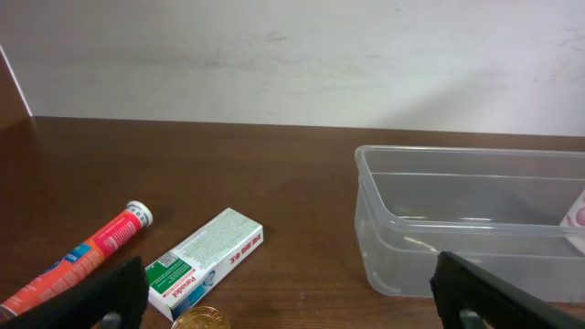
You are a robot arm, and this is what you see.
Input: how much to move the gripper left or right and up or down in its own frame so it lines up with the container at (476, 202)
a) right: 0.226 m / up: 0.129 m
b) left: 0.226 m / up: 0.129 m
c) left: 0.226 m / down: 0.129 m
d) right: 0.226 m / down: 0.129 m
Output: d
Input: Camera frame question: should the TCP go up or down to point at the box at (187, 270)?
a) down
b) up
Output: a
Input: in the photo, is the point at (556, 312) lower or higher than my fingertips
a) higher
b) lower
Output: b
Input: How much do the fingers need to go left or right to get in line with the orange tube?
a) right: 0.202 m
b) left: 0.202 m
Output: b
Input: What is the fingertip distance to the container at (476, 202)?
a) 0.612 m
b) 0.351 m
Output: b
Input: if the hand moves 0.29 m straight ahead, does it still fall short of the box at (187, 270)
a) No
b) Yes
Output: a
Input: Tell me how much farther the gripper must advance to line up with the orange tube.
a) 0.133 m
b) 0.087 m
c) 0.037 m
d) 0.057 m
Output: a
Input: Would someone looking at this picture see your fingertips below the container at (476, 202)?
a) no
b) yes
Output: b
